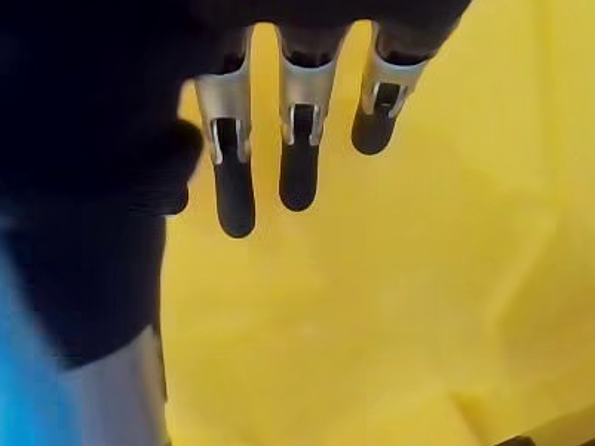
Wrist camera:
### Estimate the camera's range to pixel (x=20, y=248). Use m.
0.054 m

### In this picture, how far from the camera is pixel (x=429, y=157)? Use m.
0.199 m

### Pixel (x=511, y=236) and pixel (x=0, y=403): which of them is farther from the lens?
pixel (x=511, y=236)

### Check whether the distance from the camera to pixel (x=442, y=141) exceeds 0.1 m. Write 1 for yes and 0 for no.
1

